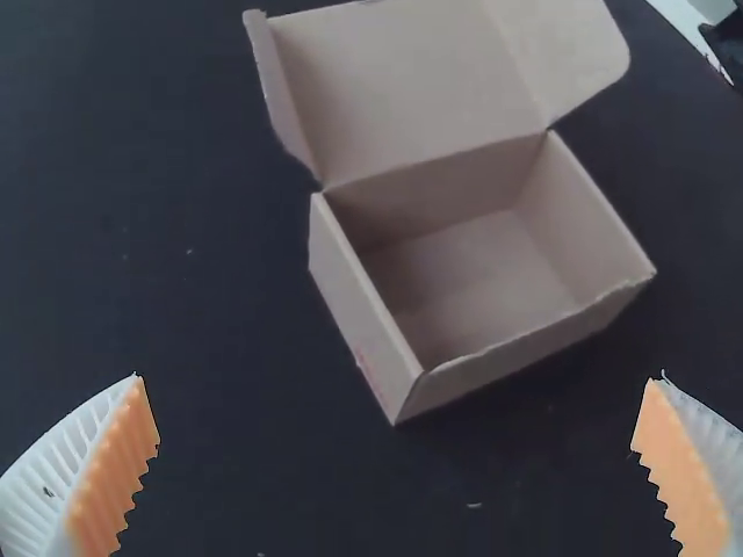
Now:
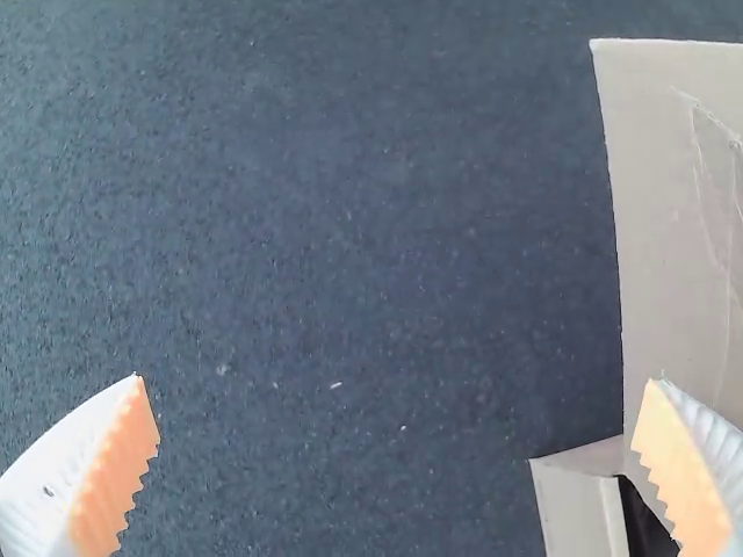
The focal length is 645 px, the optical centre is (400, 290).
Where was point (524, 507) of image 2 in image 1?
[315, 300]
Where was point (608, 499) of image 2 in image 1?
[321, 203]
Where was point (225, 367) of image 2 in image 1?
[125, 256]
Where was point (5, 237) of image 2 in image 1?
out of view
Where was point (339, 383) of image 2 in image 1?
[190, 251]
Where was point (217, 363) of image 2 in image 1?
[121, 256]
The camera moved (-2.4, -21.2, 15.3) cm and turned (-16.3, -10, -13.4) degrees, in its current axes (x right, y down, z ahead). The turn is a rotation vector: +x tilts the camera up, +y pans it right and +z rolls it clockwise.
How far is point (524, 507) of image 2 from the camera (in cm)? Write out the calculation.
In image 1: (315, 300)
Lens distortion: too large to triangulate
Depth ≈ 26.1 cm
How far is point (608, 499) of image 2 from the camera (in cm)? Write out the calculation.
In image 1: (321, 203)
Lens distortion: too large to triangulate
Depth ≈ 17.6 cm
